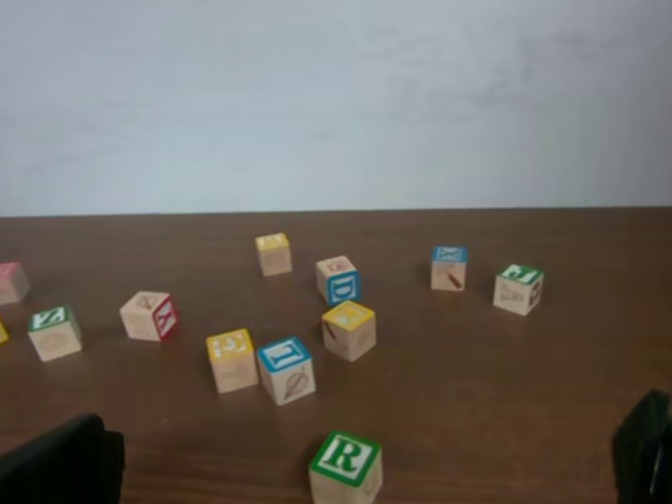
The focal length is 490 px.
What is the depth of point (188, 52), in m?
0.550
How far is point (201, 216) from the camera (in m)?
0.637
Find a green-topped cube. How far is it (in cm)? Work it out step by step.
Location: (347, 461)
Opposite edges: (313, 461), (378, 487)
Span in the image = √((378 - 313)² + (487 - 461)²) = 70 px
Physical span ≈ 3.8 cm
Distance from the camera = focal length × physical span / span in the image = 490 × 3.8 / 70 = 26.6 cm
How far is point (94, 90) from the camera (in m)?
0.581
